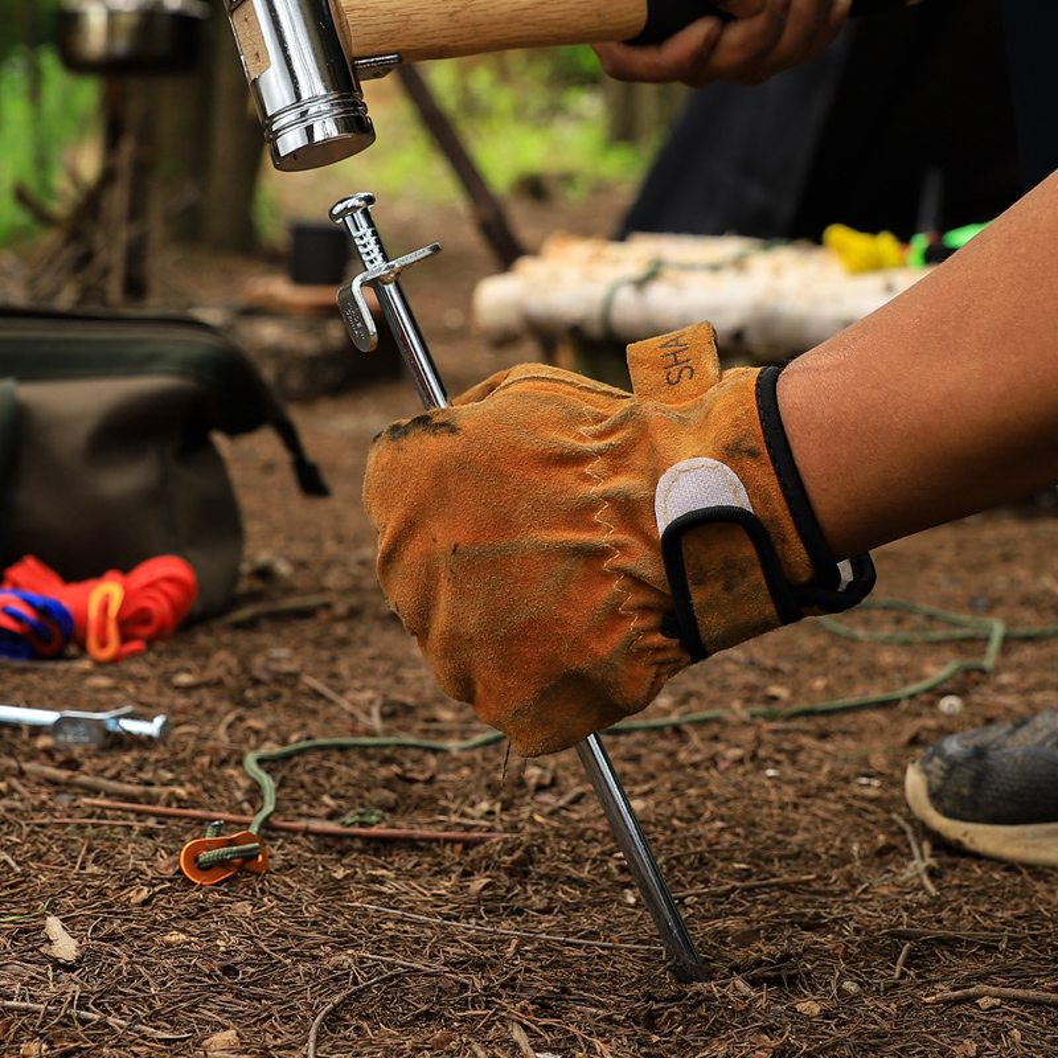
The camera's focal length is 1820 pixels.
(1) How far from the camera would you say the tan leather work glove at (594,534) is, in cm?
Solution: 60.4
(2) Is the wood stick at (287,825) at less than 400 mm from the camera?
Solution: no
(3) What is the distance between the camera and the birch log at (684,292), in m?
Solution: 1.540
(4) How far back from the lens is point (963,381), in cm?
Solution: 55.8
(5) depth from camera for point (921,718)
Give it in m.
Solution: 0.955
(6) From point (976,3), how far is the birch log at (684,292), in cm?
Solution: 42.1
